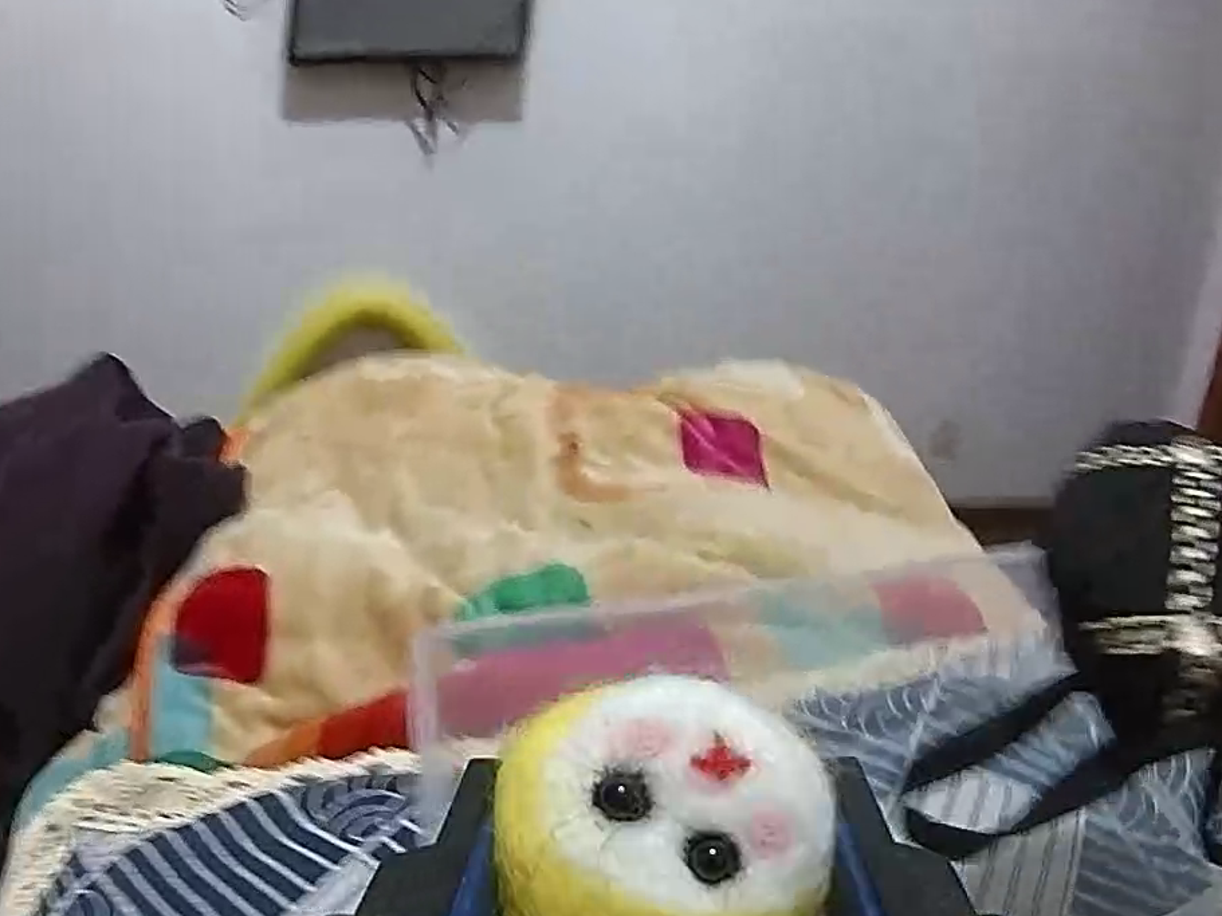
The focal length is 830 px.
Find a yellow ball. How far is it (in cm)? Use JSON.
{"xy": [663, 818], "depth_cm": 9.5}
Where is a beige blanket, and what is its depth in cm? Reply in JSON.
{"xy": [409, 486], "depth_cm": 65.3}
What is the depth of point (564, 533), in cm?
64.3
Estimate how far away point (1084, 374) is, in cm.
191.8
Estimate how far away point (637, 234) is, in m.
1.429
